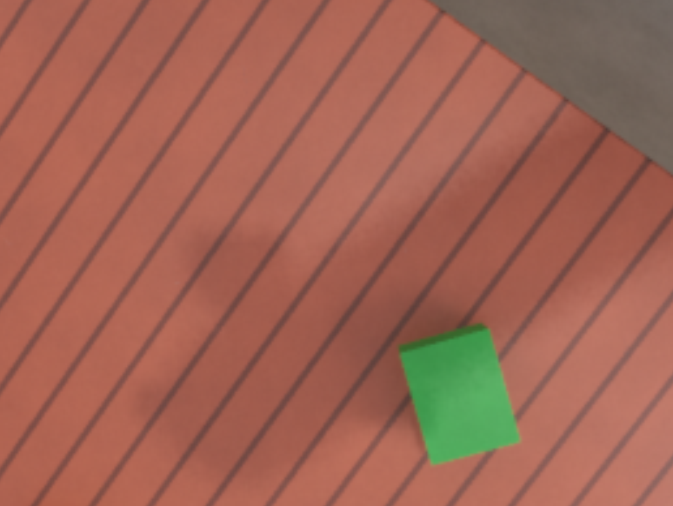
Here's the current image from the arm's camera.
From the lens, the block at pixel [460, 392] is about 31.0 centimetres away.
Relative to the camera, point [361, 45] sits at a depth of 33.6 centimetres.
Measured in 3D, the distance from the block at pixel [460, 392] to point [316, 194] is 12.0 centimetres.
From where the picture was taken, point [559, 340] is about 33.1 centimetres away.
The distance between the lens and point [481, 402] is 30.9 centimetres.
